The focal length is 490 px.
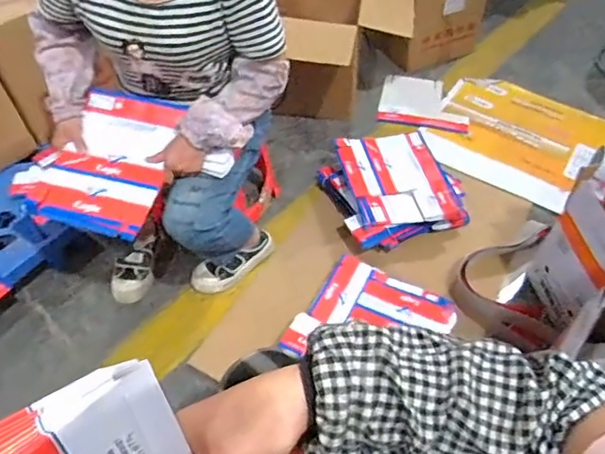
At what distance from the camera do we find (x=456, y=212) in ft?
4.692

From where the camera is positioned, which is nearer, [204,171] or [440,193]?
[204,171]

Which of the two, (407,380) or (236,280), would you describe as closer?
(407,380)

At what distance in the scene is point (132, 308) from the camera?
138.3 centimetres

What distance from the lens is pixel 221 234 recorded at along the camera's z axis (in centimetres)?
108.3

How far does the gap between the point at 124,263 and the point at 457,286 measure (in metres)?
0.913

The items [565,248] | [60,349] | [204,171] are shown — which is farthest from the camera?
[60,349]

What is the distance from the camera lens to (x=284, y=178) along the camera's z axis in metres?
1.733

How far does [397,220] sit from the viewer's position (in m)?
1.403

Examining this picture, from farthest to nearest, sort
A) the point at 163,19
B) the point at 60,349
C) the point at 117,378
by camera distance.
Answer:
1. the point at 60,349
2. the point at 163,19
3. the point at 117,378

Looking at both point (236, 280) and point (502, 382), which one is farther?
point (236, 280)

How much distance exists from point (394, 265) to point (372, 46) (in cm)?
114.0

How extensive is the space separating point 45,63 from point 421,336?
1063 millimetres

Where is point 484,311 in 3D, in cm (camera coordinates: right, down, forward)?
(48.0, 22.4, 125.9)

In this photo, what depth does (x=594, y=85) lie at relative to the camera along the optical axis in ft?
7.313

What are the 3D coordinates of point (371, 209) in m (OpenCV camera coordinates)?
(0.203, -0.050, 1.413)

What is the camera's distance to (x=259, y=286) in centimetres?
136.7

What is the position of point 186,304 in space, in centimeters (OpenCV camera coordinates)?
(-32.1, 21.6, 141.1)

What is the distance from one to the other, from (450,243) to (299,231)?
1.568 feet

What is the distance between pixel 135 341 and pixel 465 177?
3.539ft

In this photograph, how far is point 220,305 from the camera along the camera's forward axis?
1.414 metres

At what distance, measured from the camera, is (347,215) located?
1.517 m

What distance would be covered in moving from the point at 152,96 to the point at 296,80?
2.609ft
